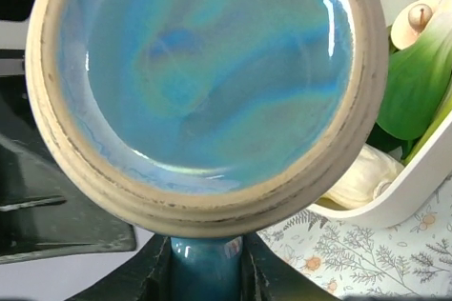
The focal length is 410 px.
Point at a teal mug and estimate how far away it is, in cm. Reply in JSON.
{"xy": [206, 50], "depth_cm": 9.2}
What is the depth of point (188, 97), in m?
0.09
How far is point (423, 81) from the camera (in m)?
0.46
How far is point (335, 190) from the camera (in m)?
0.46
